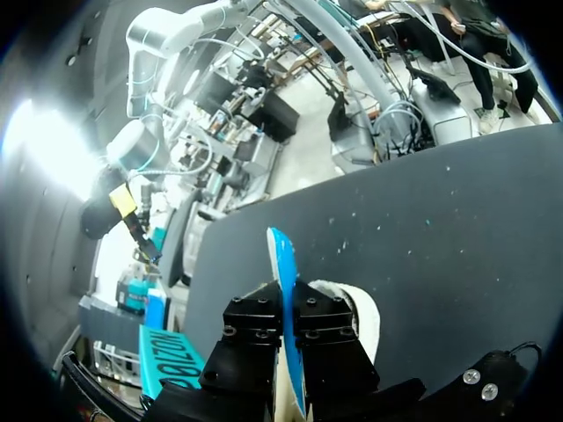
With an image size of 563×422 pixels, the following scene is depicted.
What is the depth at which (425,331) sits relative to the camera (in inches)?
3.98

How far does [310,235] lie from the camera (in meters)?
0.248

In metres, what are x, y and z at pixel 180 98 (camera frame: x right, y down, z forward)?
(-3.361, -3.746, 4.289)

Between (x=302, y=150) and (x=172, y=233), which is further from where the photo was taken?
(x=302, y=150)

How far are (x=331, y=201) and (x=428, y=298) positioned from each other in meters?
0.171

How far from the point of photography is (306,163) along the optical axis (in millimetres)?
1622

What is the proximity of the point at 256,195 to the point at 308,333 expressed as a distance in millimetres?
1886

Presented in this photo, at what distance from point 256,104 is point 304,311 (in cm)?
226.4

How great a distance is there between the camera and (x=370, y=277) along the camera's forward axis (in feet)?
0.540

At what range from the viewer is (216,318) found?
343mm

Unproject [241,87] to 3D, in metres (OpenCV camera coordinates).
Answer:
(-0.971, -2.750, 3.192)

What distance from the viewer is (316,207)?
0.261 m

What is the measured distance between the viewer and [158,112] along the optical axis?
445 millimetres

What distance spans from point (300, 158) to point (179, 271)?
1.411m

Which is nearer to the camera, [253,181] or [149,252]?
[149,252]

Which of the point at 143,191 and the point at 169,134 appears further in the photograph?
the point at 169,134

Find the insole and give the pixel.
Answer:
[281, 255]

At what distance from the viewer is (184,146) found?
3.443m
